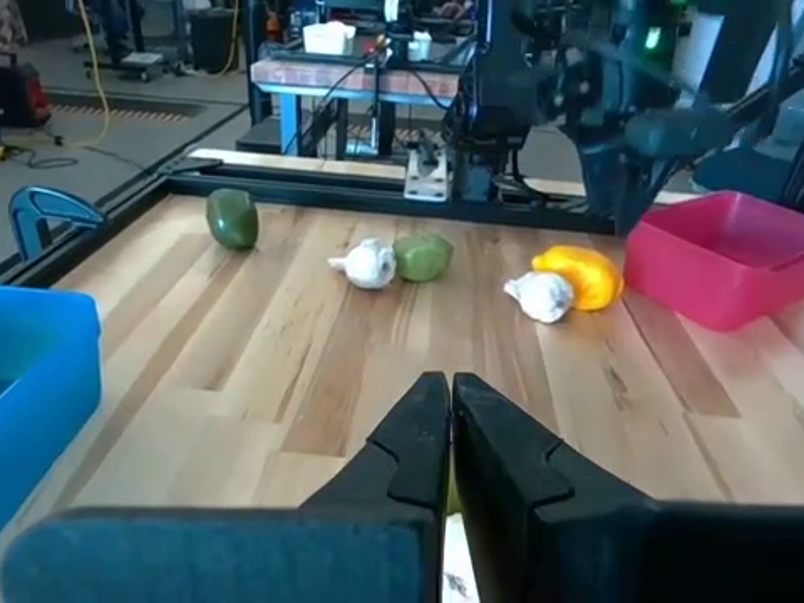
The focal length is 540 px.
[request] Is the pixel column number of the yellow plastic lemon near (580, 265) lower than that of the image's centre column?
1) no
2) yes
[reply] 1) no
[request] Would turning the camera to the left make the garlic bulb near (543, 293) drift toward the edge of the frame?
1) no
2) yes
[reply] 2) yes
